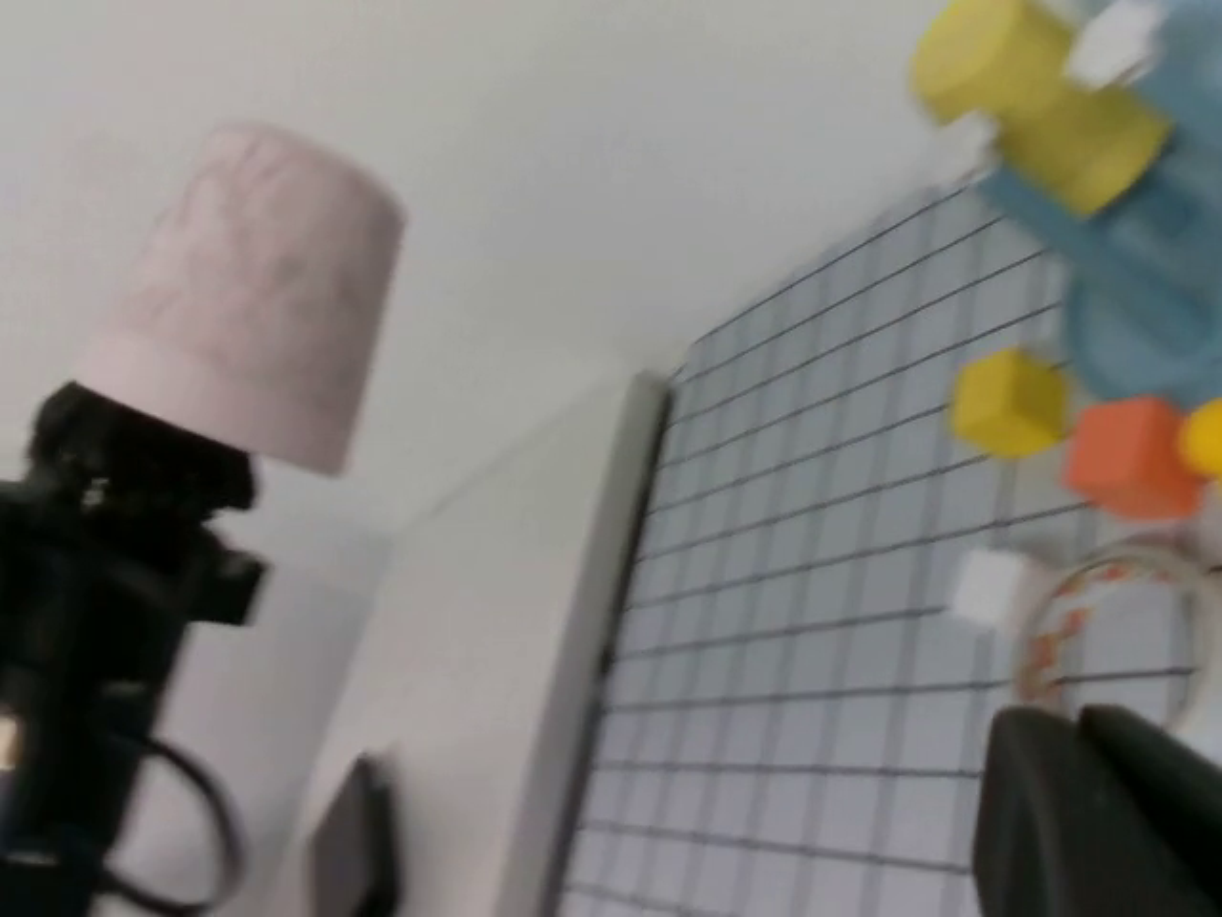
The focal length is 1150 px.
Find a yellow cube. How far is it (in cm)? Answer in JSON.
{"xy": [1007, 411], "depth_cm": 51.7}
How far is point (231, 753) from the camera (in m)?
1.591
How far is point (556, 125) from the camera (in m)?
0.797
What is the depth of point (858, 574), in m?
0.629
